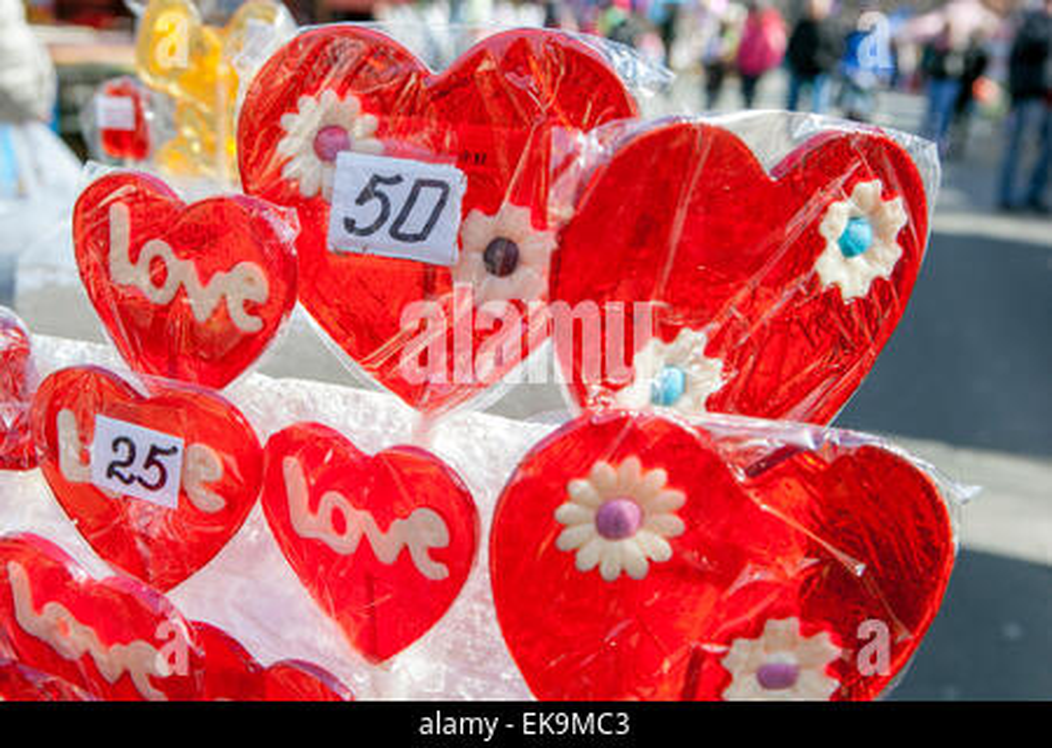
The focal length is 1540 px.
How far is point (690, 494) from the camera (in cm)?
48.0
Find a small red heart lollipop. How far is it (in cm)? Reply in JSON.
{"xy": [370, 534], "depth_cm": 52.0}
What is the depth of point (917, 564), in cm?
48.2
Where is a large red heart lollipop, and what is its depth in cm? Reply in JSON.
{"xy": [711, 564], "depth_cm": 48.5}
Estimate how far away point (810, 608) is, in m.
0.487
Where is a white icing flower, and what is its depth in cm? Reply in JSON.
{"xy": [620, 520], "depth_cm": 47.6}
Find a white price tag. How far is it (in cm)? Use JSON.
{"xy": [396, 209], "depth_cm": 52.2}
